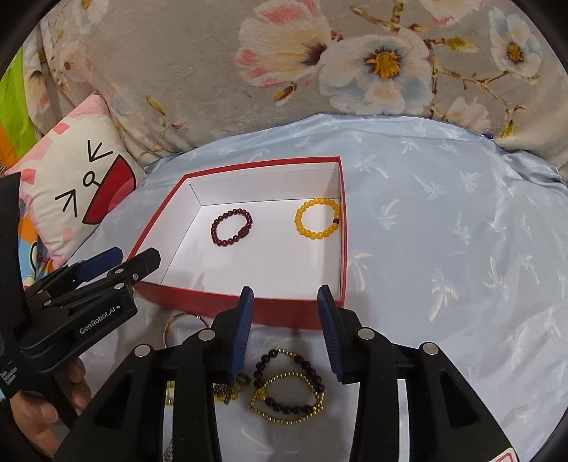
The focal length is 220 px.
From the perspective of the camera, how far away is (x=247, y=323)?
9.6 cm

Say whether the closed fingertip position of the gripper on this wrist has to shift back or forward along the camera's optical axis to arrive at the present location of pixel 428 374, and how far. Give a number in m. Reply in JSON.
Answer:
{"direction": "back", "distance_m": 0.078}

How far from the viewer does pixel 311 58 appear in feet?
0.935

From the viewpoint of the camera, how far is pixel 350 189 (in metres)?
0.289

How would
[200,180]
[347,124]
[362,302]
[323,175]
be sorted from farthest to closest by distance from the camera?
1. [347,124]
2. [200,180]
3. [323,175]
4. [362,302]

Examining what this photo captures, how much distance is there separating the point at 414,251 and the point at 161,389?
0.247m

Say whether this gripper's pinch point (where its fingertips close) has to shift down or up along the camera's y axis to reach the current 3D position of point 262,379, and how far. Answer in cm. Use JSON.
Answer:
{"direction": "down", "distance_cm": 8.3}

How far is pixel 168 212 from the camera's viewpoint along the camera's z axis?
27.1cm

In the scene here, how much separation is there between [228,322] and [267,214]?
0.220m

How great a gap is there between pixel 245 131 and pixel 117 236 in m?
0.358

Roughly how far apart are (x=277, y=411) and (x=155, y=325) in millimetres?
168

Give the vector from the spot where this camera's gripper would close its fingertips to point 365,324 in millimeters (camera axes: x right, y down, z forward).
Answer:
(70, 39, 47)

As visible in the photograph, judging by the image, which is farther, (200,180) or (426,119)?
(426,119)

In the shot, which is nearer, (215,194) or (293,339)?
(293,339)

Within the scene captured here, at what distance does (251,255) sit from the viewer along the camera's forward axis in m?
0.256

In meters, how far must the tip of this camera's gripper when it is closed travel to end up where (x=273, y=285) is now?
0.096

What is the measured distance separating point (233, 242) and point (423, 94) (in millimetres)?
437

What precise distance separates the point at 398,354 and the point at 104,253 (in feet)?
0.784

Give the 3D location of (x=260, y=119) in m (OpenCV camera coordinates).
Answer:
(-0.053, -0.253, 0.417)

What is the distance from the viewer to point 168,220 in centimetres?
27.1

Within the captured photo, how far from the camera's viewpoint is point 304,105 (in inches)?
14.96

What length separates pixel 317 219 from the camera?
0.272 m

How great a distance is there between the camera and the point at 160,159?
0.496 meters

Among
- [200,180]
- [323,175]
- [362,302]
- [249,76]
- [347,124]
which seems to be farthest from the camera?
[347,124]

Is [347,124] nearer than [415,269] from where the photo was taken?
No

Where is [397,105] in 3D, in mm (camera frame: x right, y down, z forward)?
(221, -264, 337)

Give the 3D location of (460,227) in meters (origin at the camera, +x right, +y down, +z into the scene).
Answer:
(0.224, -0.015, 0.217)
